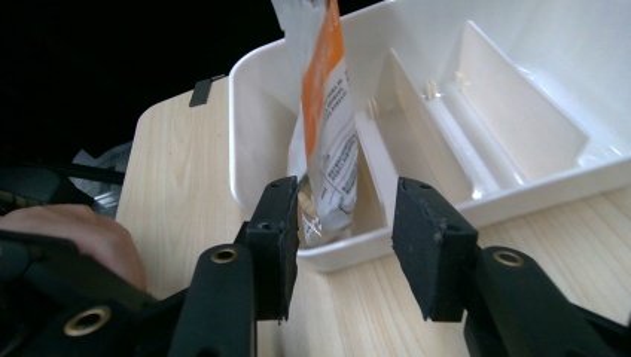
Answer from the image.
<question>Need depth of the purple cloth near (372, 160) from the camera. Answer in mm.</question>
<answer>Can't see any purple cloth.</answer>
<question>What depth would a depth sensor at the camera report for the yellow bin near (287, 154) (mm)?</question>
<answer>Yellow bin not found.</answer>
<question>quick q: the bin near (523, 188) under 320 mm from the cam? True or false?</question>
<answer>True.</answer>
